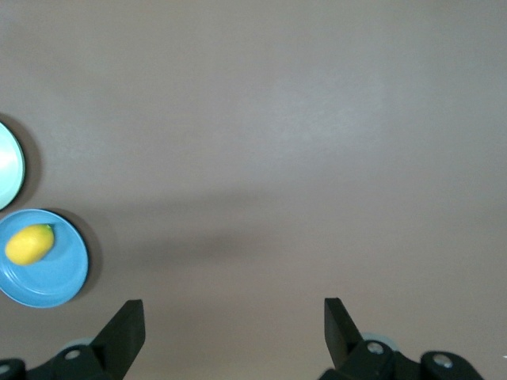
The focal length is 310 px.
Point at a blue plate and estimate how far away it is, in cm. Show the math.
Position in the image: (59, 280)
Edges: (44, 210), (44, 307)
Span in the image = 307 - 210 = 97 px
Physical span ≈ 19.7 cm
Depth = focal length * physical span / span in the image = 310 * 19.7 / 97 = 63.0 cm
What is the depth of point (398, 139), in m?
0.554
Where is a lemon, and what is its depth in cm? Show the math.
Position in the image: (29, 243)
Edges: (19, 230), (41, 257)
Span in the image = sqrt((41 - 19)^2 + (257 - 230)^2) = 35 px
Physical span ≈ 6.4 cm
Depth = focal length * physical span / span in the image = 310 * 6.4 / 35 = 56.7 cm
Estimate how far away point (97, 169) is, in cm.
58.6
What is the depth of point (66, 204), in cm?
59.7
